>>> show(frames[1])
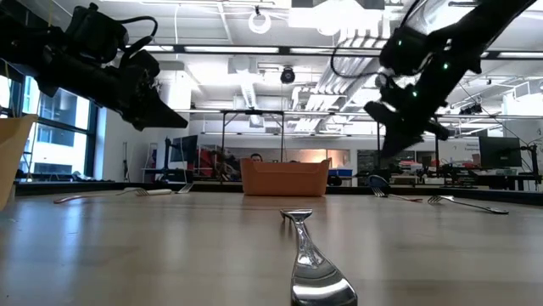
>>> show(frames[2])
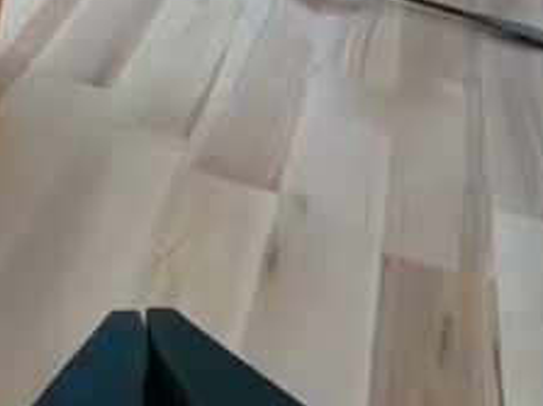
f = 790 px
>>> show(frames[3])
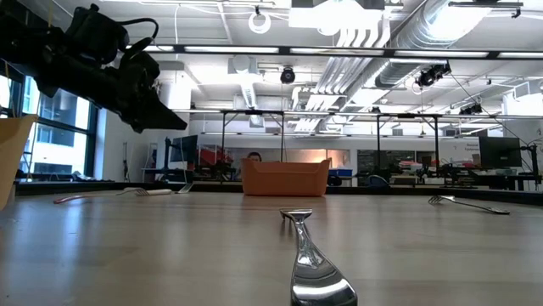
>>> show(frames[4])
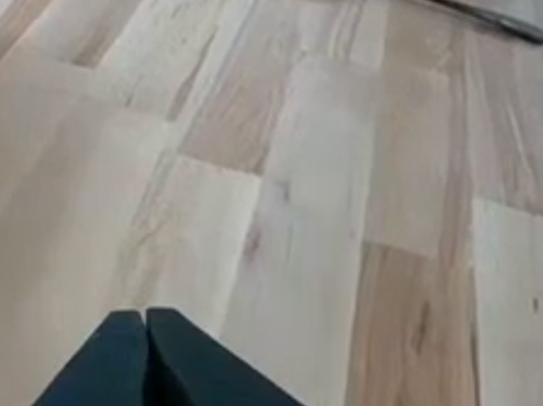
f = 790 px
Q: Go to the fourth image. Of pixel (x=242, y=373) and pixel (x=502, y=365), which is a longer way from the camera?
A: I think pixel (x=502, y=365).
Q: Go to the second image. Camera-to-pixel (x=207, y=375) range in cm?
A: 8.3 centimeters.
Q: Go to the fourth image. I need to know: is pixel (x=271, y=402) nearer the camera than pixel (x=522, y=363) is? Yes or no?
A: Yes.
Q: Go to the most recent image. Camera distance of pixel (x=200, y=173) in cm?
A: It's about 33.6 centimeters away.
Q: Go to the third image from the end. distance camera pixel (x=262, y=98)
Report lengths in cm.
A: It's roughly 40.1 centimeters from the lens.
